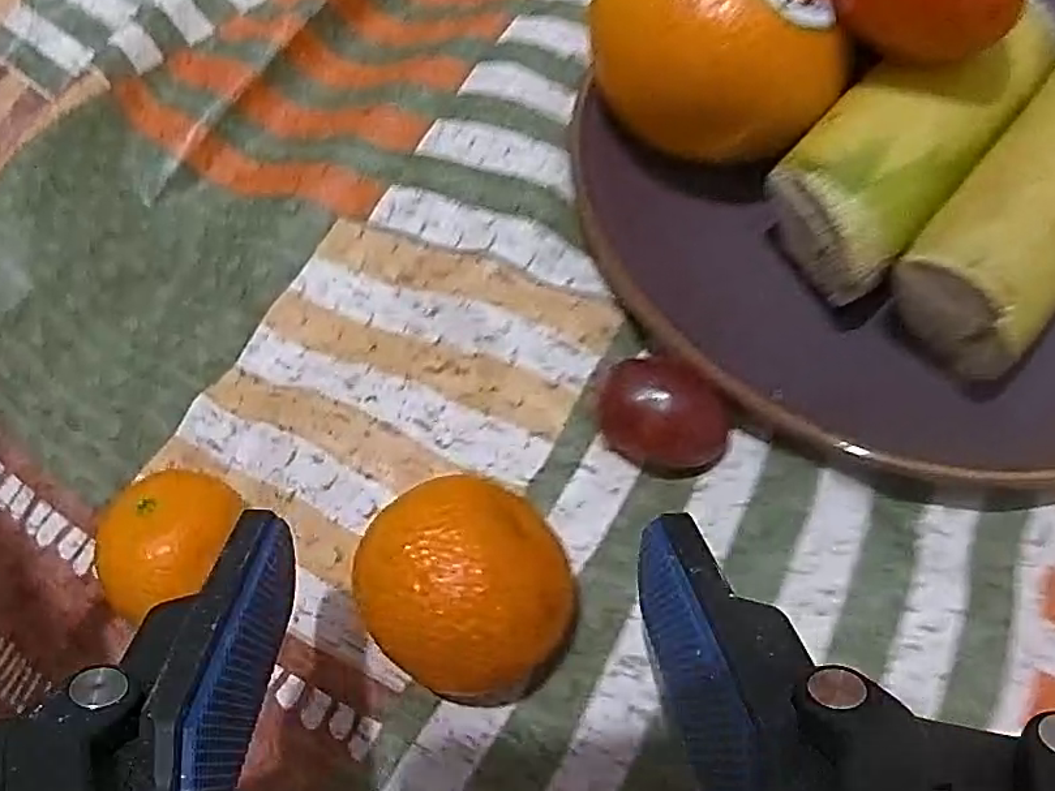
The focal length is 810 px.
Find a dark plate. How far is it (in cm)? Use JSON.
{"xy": [720, 270], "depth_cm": 17.9}
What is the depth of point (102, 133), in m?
0.235
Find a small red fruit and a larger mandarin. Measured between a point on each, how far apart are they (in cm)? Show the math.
Small red fruit: pixel (664, 417), depth ~ 15.1 cm
Larger mandarin: pixel (466, 602), depth ~ 11.9 cm
Gap across the image ~ 4.6 cm
Depth gap = 15.1 - 11.9 = 3.2 cm
Distance = sqrt(gap across the image**2 + depth gap**2) = sqrt(4.6**2 + 3.2**2) = 5.6 cm
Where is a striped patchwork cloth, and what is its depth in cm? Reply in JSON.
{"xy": [251, 205], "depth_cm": 22.7}
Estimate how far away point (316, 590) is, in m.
0.149
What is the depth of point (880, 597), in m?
0.127
